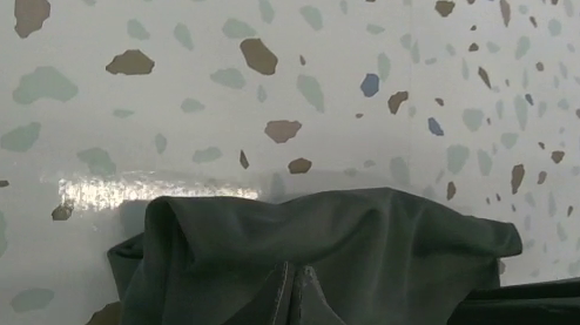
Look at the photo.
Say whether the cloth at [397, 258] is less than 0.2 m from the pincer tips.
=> Yes.
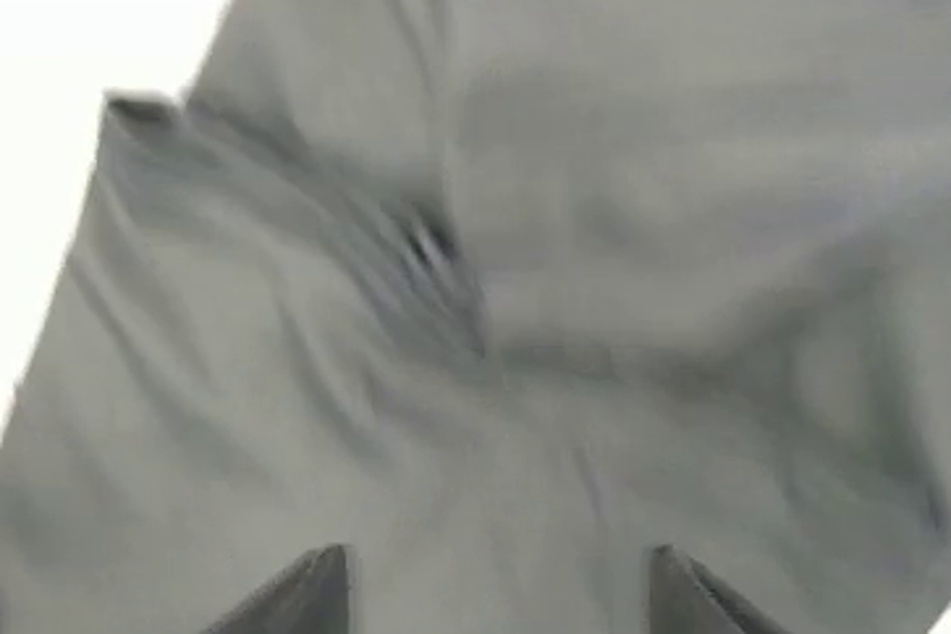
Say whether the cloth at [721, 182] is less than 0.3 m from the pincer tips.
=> Yes.
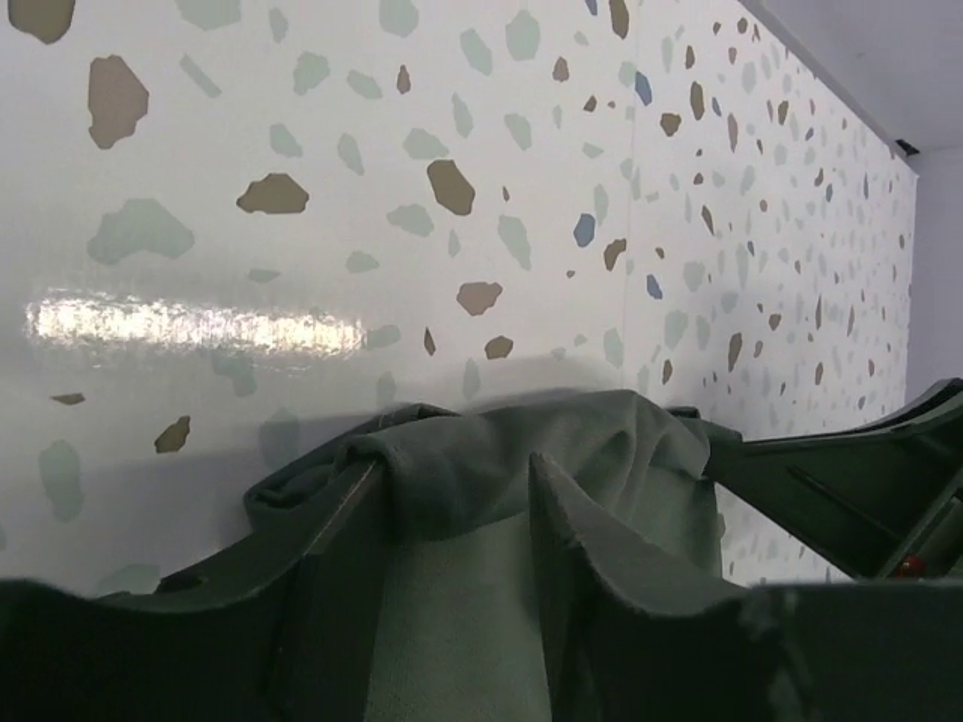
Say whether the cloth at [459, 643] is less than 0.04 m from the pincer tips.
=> No.
